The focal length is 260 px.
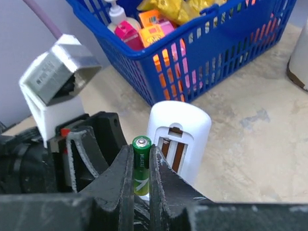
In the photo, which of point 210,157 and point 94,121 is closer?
point 94,121

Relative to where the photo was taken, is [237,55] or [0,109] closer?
[237,55]

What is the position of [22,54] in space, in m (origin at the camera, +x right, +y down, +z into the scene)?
(-0.281, -0.130, 0.546)

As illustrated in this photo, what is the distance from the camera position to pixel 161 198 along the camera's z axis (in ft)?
0.250

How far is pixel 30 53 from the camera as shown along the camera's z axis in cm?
55.2

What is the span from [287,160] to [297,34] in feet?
1.072

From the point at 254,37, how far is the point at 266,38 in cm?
4.7

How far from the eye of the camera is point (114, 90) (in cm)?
60.6

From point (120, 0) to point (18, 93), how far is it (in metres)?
0.316

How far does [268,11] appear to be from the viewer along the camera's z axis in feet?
1.551

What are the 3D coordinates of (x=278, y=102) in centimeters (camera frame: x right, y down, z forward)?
(23.7, -2.4, 50.1)

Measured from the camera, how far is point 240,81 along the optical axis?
0.551 m

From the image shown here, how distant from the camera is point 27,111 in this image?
63.3 cm

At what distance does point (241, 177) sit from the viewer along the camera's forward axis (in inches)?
16.92

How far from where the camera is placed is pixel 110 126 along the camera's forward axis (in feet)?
0.746

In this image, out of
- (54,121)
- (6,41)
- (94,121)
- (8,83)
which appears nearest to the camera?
(54,121)

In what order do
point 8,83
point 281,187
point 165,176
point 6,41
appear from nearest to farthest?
point 165,176 → point 281,187 → point 6,41 → point 8,83

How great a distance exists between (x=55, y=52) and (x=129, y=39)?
29.1cm

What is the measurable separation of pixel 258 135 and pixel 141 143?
0.382 m

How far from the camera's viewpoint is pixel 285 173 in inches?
16.56

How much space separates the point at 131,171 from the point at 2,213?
72mm

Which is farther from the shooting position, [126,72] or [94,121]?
[126,72]

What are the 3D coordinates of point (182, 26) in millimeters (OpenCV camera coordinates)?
(39, -122, 358)
